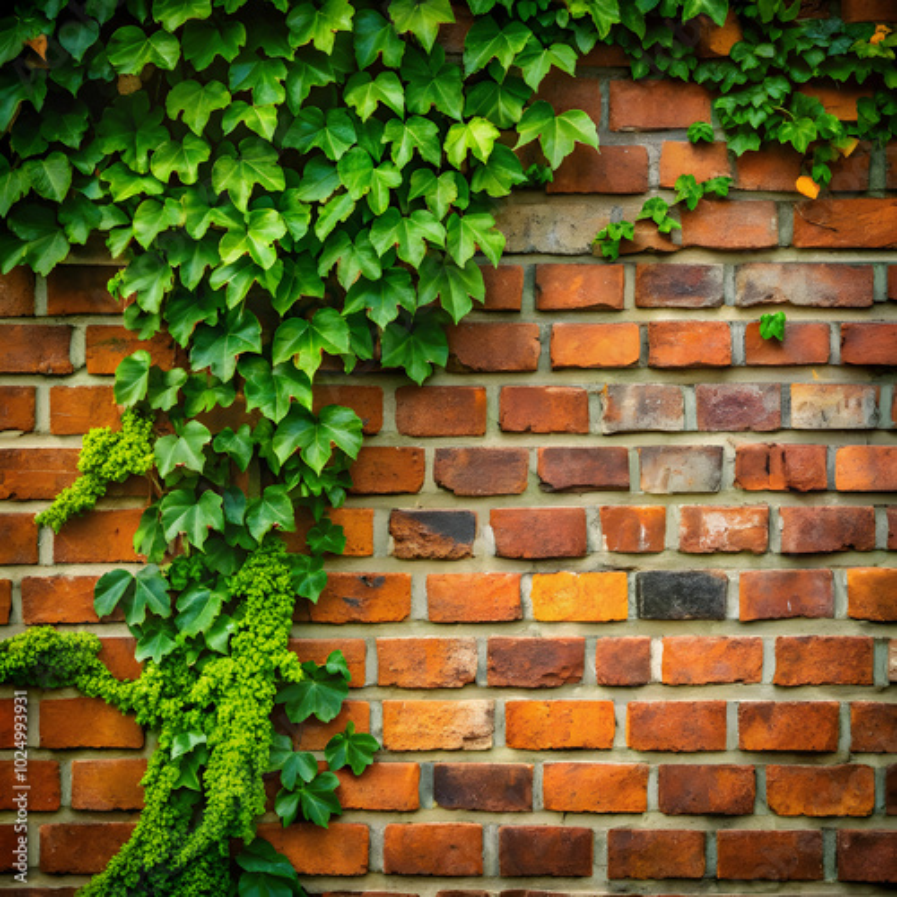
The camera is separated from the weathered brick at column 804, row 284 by 167.8 cm.
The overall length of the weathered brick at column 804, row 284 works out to 21.5 cm.
